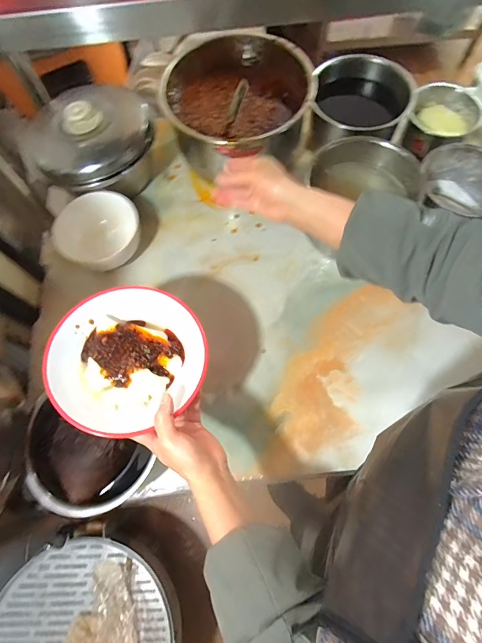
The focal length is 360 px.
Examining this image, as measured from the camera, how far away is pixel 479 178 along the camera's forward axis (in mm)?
694

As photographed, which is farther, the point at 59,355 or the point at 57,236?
the point at 57,236

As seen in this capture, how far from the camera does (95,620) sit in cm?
85.8

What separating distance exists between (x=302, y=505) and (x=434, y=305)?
778 millimetres

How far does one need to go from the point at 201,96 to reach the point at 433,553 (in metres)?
0.815

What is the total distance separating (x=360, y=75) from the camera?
0.757 metres

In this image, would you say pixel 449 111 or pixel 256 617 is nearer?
pixel 256 617

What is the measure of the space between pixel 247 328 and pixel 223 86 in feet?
1.671

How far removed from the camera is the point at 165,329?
0.520 m

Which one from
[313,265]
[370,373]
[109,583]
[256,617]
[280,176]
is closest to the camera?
[256,617]

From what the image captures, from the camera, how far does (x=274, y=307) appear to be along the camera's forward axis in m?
0.698

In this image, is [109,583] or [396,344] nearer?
[396,344]

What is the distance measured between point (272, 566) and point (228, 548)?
46 mm

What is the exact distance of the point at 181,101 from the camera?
72.0 centimetres

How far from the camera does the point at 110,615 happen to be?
0.830 meters

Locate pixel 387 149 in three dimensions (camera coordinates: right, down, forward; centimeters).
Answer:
(26.5, -31.0, 64.8)

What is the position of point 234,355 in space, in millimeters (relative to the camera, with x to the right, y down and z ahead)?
(-11, 62, 642)

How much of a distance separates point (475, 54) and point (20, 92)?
7.809 feet

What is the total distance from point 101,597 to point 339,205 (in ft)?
3.266

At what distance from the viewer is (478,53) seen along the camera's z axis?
1987mm

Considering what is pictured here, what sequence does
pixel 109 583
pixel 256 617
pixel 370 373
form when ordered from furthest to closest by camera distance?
pixel 109 583 → pixel 370 373 → pixel 256 617

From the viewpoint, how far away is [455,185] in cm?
72.5

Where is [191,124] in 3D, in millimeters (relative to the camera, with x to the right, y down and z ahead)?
(-100, -397, 726)
